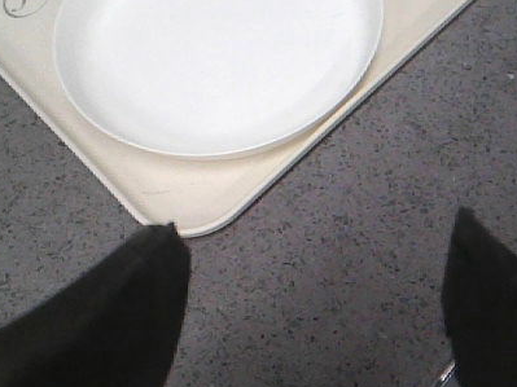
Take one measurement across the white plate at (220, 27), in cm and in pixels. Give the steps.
Real span ≈ 18.2 cm
Edges: (55, 30), (380, 30)
Span in the image = 380 - 55 = 325 px
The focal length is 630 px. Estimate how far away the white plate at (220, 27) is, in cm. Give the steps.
Distance from the camera = focal length * real span / span in the image = 630 * 18.2 / 325 = 35.3 cm
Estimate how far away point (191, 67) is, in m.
0.358
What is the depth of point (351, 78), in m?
0.337
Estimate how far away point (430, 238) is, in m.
0.299
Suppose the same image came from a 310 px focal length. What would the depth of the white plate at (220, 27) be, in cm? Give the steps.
Distance from the camera = focal length * real span / span in the image = 310 * 18.2 / 325 = 17.4 cm
